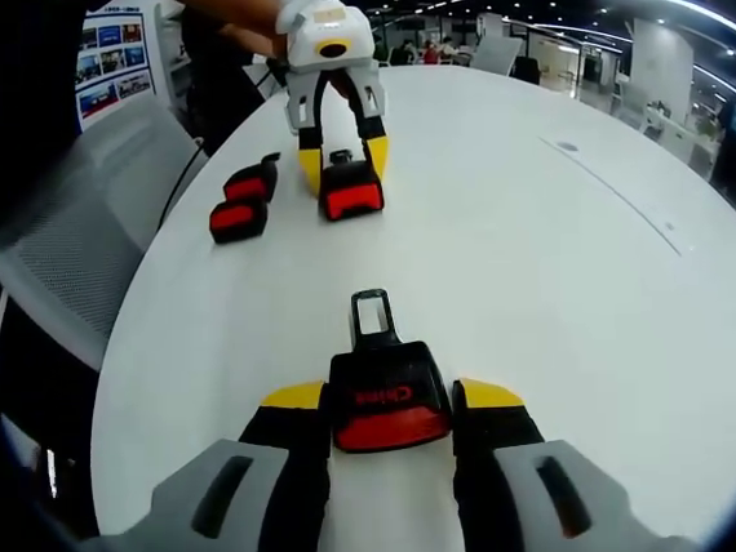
depth of the spot at pixel 484,133 relative to the spot at pixel 313,378, how much more
=> About 0.234 metres further away.
depth of the spot at pixel 240,223 relative to the spot at pixel 373,461, how much more
=> About 0.115 metres further away.
depth of the spot at pixel 262,172 relative to the spot at pixel 559,324, how much more
=> About 0.116 metres further away.
Is the spot at pixel 443,408 less than 0.2 metres away from where the picture was taken? (Y/N)
=> Y
If you measured straight from the spot at pixel 240,223 to the spot at pixel 262,172 with a ruler, what would you get?
=> Straight line: 0.073 metres.
Measure the straight-line distance from the spot at pixel 373,461 to the spot at pixel 313,378.
=> They're about 0.059 metres apart.
